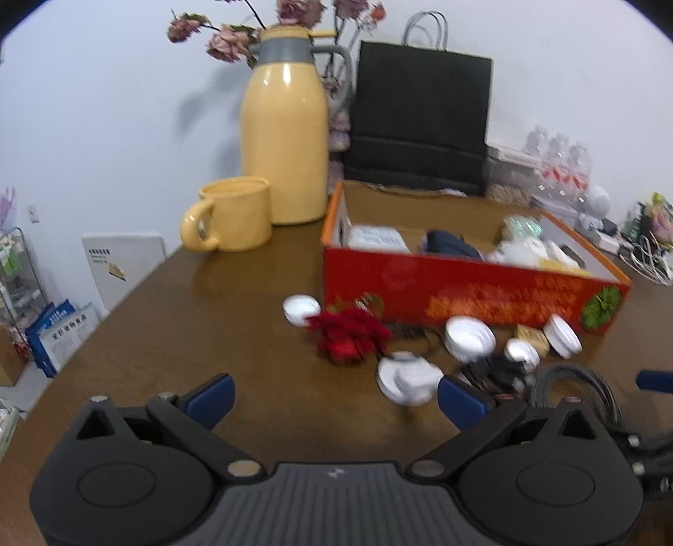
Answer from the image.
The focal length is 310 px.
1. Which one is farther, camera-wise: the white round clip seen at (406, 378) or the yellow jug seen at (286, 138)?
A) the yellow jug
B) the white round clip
A) the yellow jug
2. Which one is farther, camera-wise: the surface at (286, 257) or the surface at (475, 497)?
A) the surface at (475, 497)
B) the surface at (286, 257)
B) the surface at (286, 257)
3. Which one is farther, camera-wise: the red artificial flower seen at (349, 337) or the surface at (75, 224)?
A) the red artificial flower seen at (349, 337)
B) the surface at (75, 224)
B) the surface at (75, 224)
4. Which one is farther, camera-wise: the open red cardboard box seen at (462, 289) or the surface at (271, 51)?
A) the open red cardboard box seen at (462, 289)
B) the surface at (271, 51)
B) the surface at (271, 51)
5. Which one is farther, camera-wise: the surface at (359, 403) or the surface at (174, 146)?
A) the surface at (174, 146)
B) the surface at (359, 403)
A) the surface at (174, 146)
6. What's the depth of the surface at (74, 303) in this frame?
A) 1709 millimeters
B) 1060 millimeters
B) 1060 millimeters
